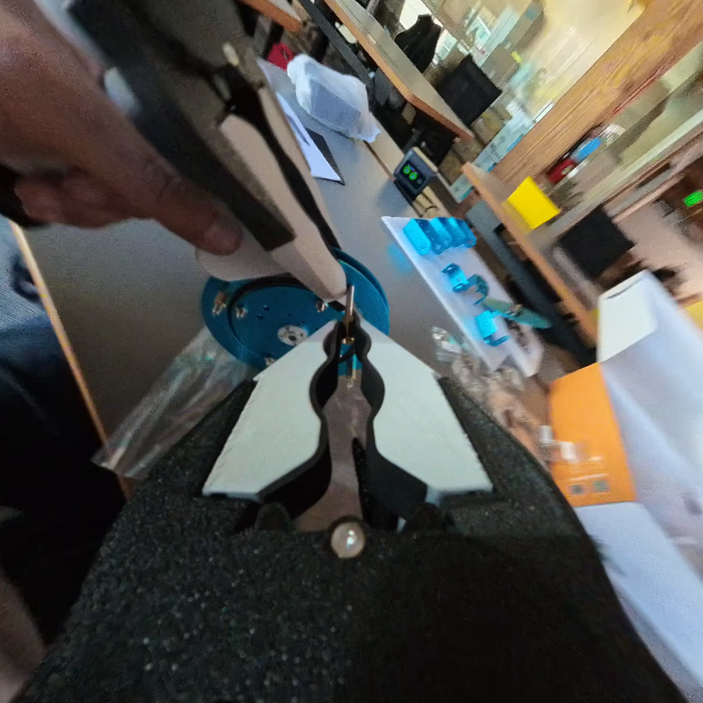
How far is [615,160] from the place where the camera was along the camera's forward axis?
12.620ft

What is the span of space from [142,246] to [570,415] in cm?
59.0

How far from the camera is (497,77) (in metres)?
3.423

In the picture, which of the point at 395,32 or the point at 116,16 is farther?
the point at 395,32

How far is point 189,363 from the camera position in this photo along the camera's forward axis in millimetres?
207

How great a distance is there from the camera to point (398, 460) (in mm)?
69

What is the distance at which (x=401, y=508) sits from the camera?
0.240ft

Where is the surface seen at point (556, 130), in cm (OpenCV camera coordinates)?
(139.2, -149.9, 200.0)

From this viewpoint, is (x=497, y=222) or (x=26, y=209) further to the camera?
(x=497, y=222)

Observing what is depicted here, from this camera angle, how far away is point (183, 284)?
0.769ft

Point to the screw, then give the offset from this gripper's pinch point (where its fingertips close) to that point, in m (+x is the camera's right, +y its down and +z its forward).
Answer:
(348,309), offset (-0.001, -0.007, 0.003)

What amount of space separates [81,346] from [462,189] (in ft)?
14.923

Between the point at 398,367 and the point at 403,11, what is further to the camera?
the point at 403,11

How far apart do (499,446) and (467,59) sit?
3137 millimetres

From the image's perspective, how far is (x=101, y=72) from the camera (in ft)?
0.299

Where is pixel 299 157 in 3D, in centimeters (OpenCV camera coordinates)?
(-2.6, -9.6, 14.6)

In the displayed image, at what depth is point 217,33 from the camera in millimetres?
99

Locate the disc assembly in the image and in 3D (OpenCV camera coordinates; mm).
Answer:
(274, 323), at (-50, -18, 191)

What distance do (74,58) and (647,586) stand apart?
0.629 meters
